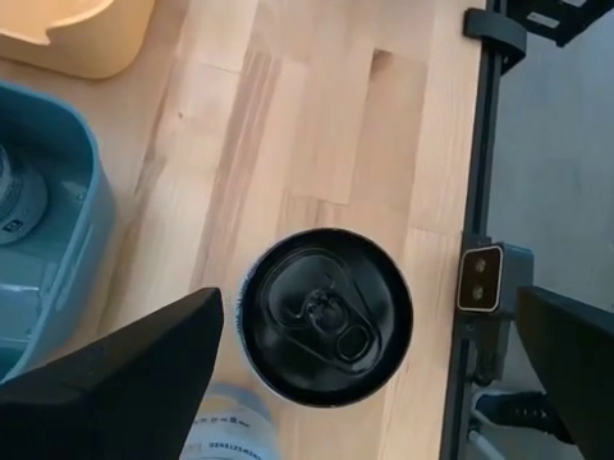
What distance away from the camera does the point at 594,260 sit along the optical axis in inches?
48.23

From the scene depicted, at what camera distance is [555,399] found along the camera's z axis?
0.09 meters

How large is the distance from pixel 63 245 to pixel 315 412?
0.621 feet

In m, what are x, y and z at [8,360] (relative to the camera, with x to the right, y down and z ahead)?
(-0.166, 0.073, 0.241)

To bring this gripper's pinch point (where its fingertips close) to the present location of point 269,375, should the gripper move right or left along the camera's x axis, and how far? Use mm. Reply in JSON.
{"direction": "left", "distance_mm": 29}

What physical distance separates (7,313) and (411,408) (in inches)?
10.18

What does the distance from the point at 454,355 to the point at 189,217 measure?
0.21 metres

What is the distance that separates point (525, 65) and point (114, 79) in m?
1.39

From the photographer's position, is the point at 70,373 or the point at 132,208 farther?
the point at 132,208

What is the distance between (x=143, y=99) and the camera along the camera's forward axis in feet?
0.95

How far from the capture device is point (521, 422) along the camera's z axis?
1.07 meters

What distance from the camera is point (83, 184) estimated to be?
0.887ft

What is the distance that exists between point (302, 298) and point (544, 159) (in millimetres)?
1376

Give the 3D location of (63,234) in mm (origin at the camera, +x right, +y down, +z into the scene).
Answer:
(-149, 3, 264)

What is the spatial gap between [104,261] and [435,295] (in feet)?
0.73

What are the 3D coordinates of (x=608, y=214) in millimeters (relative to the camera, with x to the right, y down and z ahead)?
(971, -52, 1261)

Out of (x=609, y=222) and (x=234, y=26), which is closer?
(x=234, y=26)

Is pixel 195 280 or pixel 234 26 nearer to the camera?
pixel 195 280

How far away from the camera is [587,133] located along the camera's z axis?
1.30 metres

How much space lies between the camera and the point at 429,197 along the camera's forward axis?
310 millimetres

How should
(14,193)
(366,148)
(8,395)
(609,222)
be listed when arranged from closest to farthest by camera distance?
(8,395)
(14,193)
(366,148)
(609,222)

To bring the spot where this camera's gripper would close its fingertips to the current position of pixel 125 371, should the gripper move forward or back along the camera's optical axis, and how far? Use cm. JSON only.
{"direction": "back", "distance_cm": 4.0}

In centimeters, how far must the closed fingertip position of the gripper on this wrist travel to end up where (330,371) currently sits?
3.1

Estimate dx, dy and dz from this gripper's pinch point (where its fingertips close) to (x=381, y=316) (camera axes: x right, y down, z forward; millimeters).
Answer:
(6, 7, 22)

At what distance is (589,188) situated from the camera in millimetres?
1265

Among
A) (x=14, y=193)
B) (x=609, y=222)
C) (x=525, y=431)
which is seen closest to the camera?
(x=14, y=193)

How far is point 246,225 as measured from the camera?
0.28 meters
